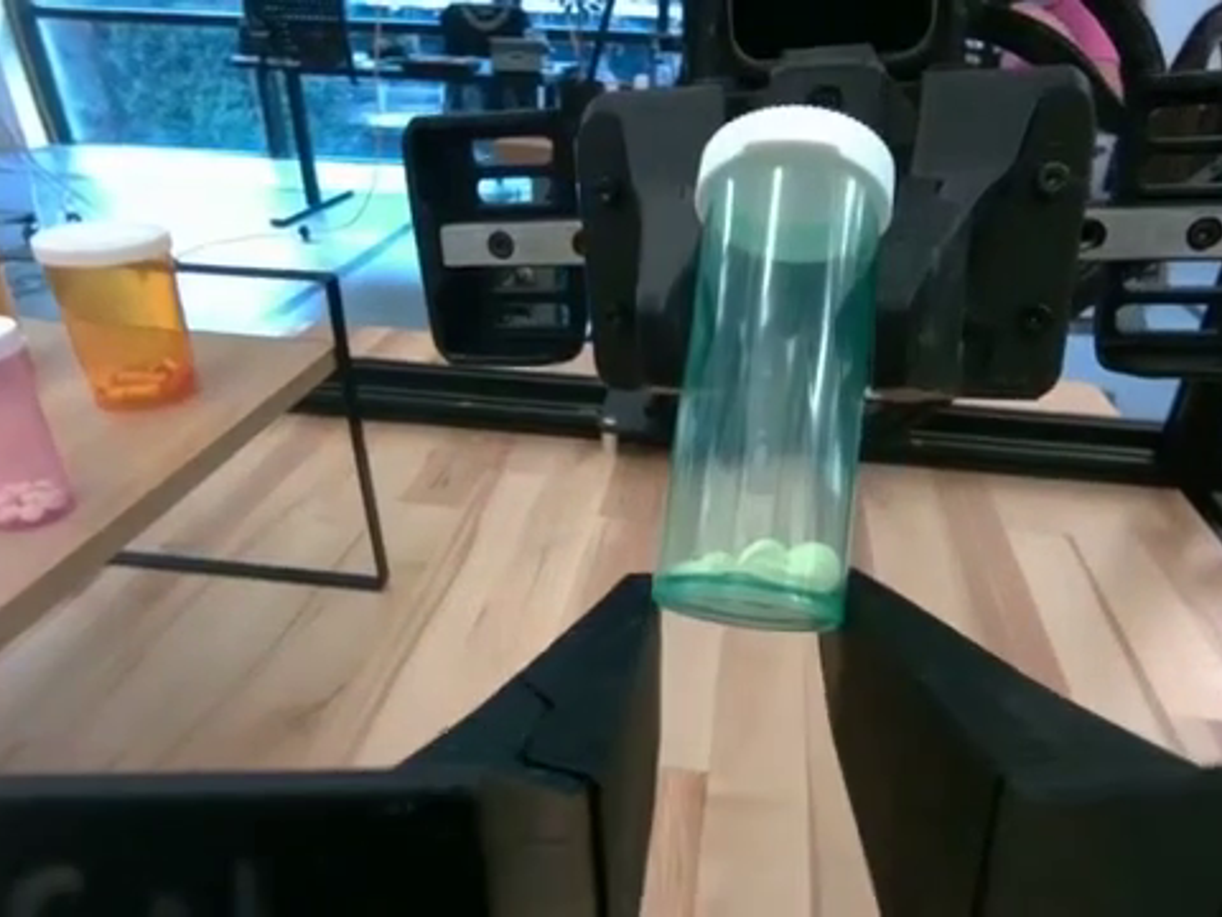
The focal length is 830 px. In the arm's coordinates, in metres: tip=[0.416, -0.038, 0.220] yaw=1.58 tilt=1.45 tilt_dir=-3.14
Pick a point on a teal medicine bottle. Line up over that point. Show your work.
Teal medicine bottle: pixel (795, 174)
Where the gripper would land: (736, 610)
Offset right in the picture ≈ 0.004 m
Offset up in the picture ≈ 0.019 m
Picture right, in the arm's axes = (cos(yaw), sin(yaw)) = (cos(1.58), sin(1.58)) = (-0.009, 1.000)
Picture up, in the arm's axes = (-sin(yaw), cos(yaw)) = (-1.000, -0.009)
Move = offset right × picture right + offset up × picture up = 0.004 × (-0.009, 1.000) + 0.019 × (-1.000, -0.009) = (-0.019, 0.004) m
Target = tip + move = (0.416, -0.038) + (-0.019, 0.004) = (0.397, -0.034) m
Length of the move = √((-0.019)² + 0.004²) = 0.019 m
Lined up before moving (within 0.02 m)? 0.019 < 0.02, so yes
